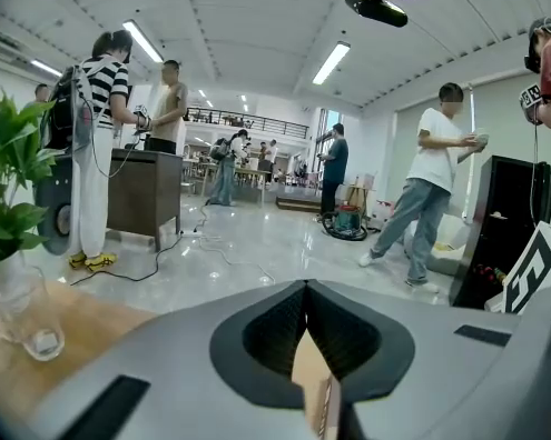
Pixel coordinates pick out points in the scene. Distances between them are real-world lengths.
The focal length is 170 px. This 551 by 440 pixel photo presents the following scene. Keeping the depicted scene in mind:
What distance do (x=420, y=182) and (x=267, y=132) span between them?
15.656 ft

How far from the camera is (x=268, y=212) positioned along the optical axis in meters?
3.019

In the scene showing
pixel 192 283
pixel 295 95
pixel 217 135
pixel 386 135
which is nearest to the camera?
pixel 192 283

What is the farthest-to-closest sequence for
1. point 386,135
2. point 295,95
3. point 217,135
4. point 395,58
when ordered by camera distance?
1. point 217,135
2. point 295,95
3. point 386,135
4. point 395,58

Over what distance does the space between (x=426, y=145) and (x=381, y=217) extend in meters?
2.284

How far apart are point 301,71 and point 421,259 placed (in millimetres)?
3580

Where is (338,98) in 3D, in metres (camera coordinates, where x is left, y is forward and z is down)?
(-1.486, 3.279, -2.993)

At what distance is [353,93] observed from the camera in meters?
2.883

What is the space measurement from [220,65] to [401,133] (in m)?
4.038

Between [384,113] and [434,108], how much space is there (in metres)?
1.160

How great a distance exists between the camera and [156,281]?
36.00 inches

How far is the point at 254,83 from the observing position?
10.368ft

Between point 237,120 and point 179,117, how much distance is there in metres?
3.747

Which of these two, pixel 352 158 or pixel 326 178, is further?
pixel 352 158

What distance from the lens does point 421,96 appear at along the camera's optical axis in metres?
1.728

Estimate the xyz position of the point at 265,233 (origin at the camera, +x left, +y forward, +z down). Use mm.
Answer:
(118, 1992, 164)

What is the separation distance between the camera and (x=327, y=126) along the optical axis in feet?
14.468

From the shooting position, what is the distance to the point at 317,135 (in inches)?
180.79

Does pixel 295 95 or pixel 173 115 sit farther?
pixel 295 95

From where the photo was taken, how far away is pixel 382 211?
281.9cm

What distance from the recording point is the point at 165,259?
1156mm

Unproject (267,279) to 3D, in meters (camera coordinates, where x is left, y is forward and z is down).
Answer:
(0.058, 1.139, 0.405)

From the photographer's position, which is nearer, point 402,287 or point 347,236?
point 402,287
